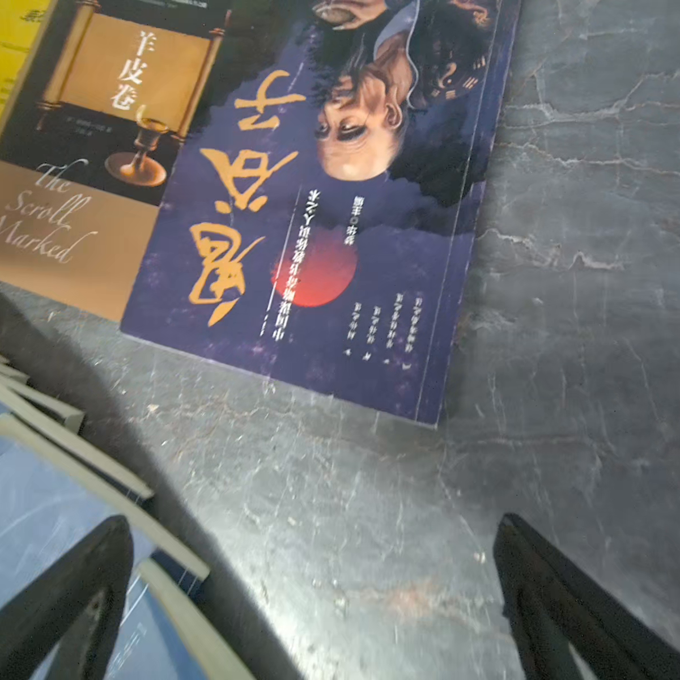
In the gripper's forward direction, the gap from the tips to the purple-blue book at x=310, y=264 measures 11 cm.
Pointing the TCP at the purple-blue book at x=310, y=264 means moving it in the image up.
